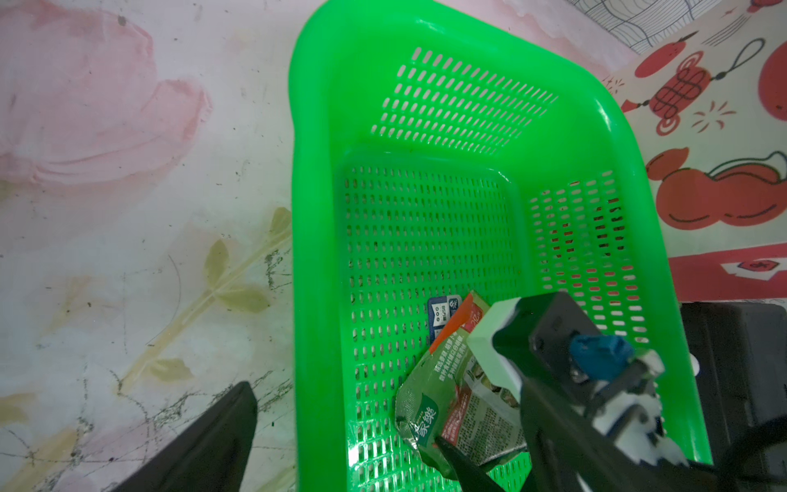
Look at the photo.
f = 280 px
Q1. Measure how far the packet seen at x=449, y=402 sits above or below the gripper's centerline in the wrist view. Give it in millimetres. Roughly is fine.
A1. 101mm down

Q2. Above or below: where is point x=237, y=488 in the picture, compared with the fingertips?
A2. Below

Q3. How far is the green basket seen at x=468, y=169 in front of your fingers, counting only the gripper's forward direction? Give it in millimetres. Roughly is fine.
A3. About 204mm

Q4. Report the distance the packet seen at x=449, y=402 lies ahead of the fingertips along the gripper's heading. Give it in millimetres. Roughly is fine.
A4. About 66mm

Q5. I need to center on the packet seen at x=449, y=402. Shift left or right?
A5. Right

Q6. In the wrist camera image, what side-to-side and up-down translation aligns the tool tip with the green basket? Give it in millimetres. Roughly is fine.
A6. 77mm right, 24mm up

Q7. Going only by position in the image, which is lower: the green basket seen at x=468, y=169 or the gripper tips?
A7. The gripper tips

